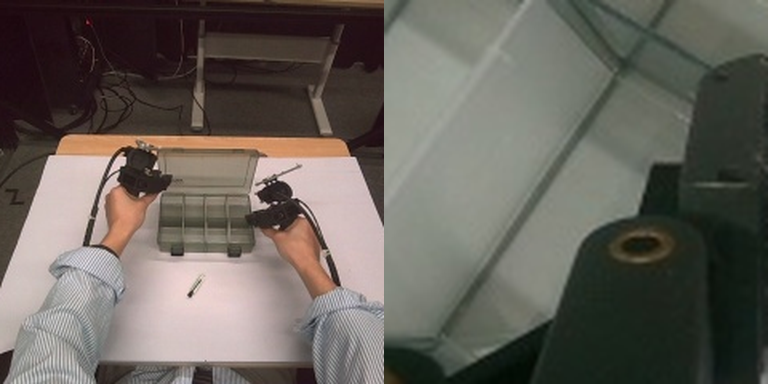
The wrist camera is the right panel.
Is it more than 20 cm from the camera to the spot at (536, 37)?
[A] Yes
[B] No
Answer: B
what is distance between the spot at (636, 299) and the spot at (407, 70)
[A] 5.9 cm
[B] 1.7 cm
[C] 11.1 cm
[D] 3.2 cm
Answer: C
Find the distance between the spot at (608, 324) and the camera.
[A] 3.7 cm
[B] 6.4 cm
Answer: B
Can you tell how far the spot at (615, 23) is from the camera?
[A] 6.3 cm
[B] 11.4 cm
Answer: B
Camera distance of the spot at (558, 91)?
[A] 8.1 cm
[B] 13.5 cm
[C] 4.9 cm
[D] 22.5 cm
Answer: B
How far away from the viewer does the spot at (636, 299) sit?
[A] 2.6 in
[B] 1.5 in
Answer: A
